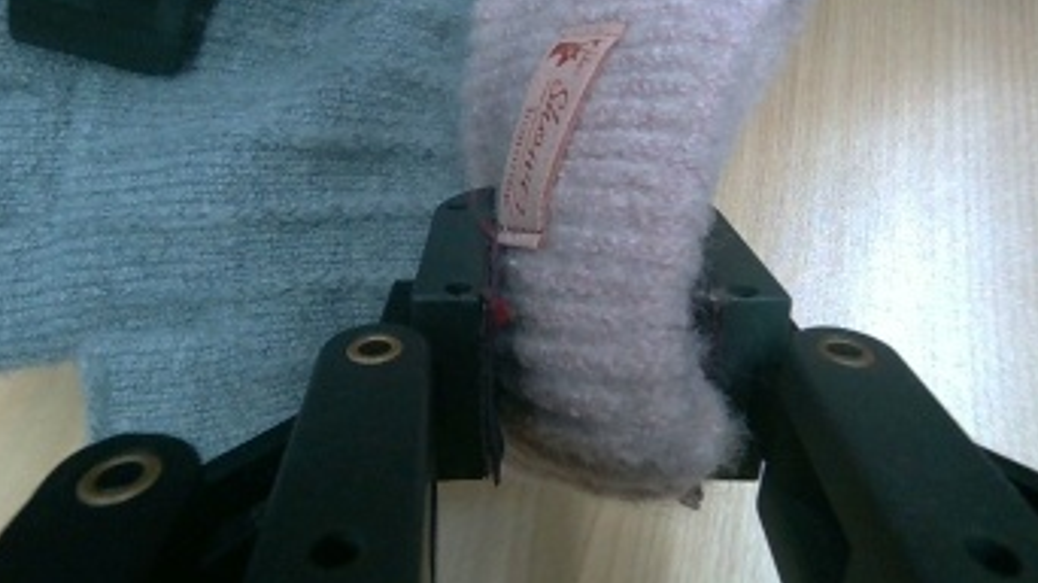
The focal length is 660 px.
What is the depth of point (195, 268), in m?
0.128
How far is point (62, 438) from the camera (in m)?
0.176
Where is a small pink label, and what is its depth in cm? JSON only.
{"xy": [556, 126], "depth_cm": 9.0}
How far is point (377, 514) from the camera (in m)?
0.050
